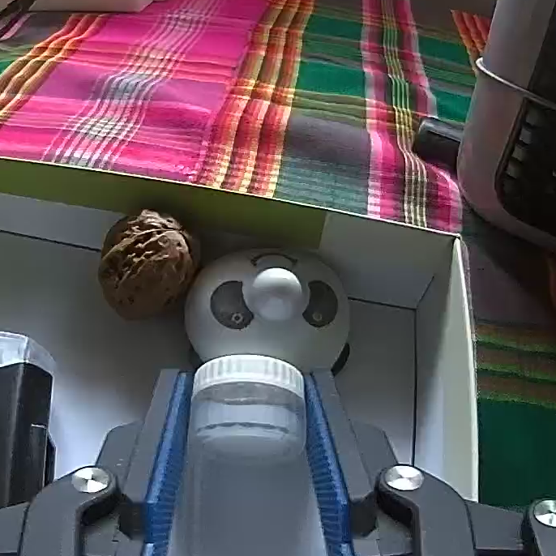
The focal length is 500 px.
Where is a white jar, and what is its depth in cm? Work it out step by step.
Position in the image: (245, 408)
Opposite edges: (248, 355), (248, 460)
Apparent span = 460 - 355 = 105 px
Physical span ≈ 2.4 cm
Distance = focal length * physical span / apparent span = 500 * 2.4 / 105 = 11.4 cm
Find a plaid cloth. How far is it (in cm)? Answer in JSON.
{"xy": [291, 75], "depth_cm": 25.0}
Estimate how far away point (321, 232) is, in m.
0.134
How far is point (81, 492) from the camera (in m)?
0.074
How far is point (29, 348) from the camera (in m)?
0.111
